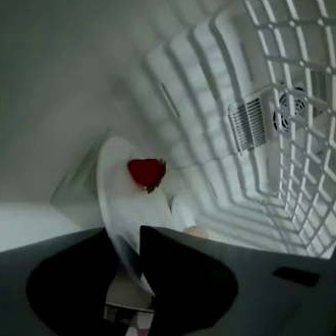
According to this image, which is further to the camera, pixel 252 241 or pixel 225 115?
pixel 252 241

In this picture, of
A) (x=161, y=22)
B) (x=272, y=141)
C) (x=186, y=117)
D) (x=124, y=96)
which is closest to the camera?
(x=161, y=22)

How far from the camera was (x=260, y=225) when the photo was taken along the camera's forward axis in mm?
290

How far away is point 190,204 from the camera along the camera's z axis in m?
0.336

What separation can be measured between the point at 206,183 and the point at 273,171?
0.138m

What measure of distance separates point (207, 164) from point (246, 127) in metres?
0.088

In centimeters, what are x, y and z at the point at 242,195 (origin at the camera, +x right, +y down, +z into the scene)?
(16.1, 5.8, 32.9)

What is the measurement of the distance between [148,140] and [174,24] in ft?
0.512

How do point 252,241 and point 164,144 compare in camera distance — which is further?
point 252,241

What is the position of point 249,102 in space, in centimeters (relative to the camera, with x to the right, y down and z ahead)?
(12.0, -9.0, 20.4)

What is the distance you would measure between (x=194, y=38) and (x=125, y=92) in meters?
0.106

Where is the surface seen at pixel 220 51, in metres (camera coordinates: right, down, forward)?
(0.070, -0.137, 0.158)

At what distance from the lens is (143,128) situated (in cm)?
21.6

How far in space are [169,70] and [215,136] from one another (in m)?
0.119

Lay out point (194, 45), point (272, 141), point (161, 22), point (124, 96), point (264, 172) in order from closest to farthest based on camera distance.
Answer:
point (161, 22), point (194, 45), point (124, 96), point (272, 141), point (264, 172)

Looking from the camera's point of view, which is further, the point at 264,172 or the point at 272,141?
the point at 264,172

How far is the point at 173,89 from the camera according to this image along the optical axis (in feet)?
0.601

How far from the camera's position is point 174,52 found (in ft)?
0.504

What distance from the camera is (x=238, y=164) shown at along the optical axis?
10.86 inches

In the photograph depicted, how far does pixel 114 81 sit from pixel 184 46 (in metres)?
0.096

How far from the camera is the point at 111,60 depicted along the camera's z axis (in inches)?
5.84

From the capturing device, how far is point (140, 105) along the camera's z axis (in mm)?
192

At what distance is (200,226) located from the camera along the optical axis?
1.117ft
